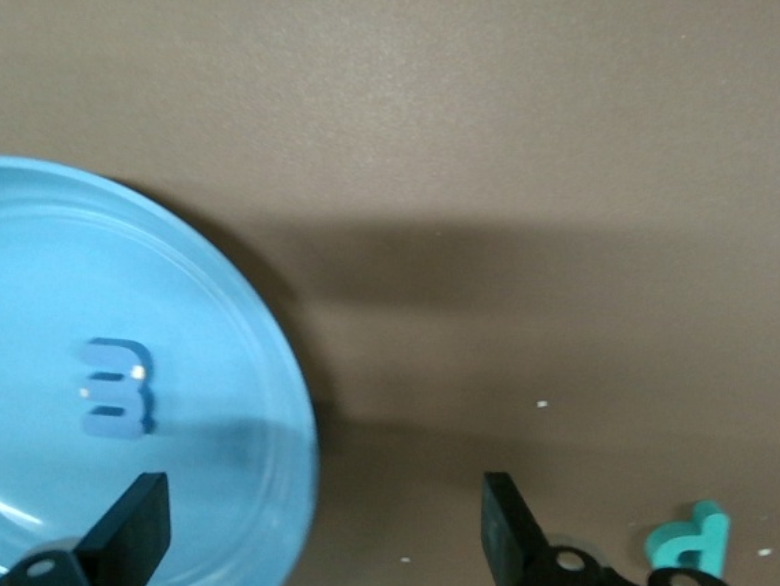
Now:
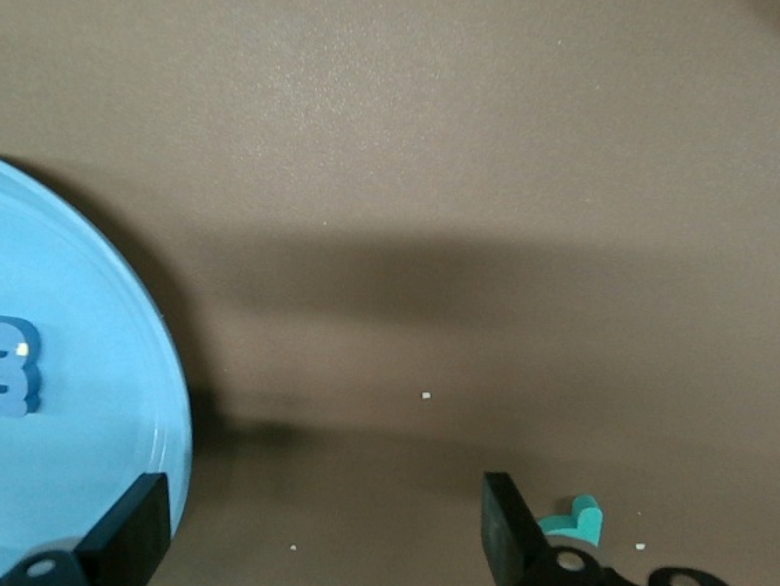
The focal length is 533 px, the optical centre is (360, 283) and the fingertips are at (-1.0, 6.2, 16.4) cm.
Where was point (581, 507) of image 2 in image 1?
[706, 513]
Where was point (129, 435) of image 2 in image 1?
[240, 454]
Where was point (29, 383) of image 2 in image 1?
[144, 405]
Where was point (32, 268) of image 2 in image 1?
[144, 290]
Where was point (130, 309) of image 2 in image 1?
[240, 325]
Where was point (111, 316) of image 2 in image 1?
[221, 333]
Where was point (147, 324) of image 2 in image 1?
[257, 340]
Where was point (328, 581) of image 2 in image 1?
out of view
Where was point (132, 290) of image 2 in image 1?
[242, 306]
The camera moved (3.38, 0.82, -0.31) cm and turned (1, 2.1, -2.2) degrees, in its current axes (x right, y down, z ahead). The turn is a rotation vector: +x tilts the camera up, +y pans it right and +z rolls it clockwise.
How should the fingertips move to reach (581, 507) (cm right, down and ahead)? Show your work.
In image 1: (706, 513)
Lens distortion: small
Corrected for the turn = (706, 513) rotated by (-1, -2.1, 2.2) degrees = (672, 531)
Disparity in x = 672 - 581 = 91 px
Pixels from centre = 672 - 360 = 312 px
Depth = (focal length * move right - pixels from centre * move ahead) / disparity = (533 * 3.38 - 312 * (-0.31)) / 91 = (1801.54 - (-96.72)) / 91 = 1898.26 / 91 = 20.9 cm
Right of the camera ≈ 8.8 cm
Down from the camera ≈ 8.9 cm
From the fingertips = (right, down, depth) - fingertips = (8.8, 8.9, 20.9) - (-1.0, 6.2, 16.4) = (9.8, 2.7, 4.5) cm
Would the fingertips close on that exact spot? no
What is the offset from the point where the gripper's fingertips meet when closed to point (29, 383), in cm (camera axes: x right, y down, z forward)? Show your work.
In image 1: (144, 405)
Lens distortion: small
Corrected for the turn = (144, 405) rotated by (-1, -2.1, 2.2) degrees = (115, 408)
Disparity in x = 115 - 29 = 86 px
Pixels from centre = 115 - 360 = -245 px
Depth = (focal length * move right - pixels from centre * move ahead) / disparity = (533 * 3.38 - (-245) * (-0.31)) / 86 = (1801.54 - 75.95) / 86 = 1725.59 / 86 = 20.1 cm
Right of the camera ≈ -12.7 cm
Down from the camera ≈ 3.8 cm
From the fingertips = (right, down, depth) - fingertips = (-12.7, 3.8, 20.1) - (-1.0, 6.2, 16.4) = (-11.7, -2.4, 3.7) cm
Would the fingertips close on that exact spot? no
